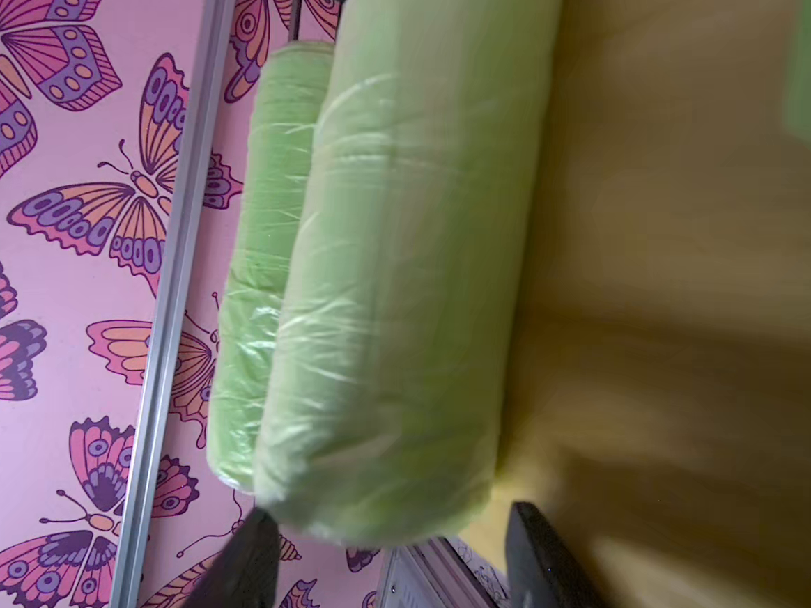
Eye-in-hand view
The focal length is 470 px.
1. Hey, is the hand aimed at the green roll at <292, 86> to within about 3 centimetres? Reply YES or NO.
NO.
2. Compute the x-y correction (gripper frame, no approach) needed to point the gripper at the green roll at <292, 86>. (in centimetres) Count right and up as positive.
-3.4, 6.7
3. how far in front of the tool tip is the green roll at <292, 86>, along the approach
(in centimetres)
10.5
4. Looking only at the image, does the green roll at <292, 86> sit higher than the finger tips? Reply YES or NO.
YES.
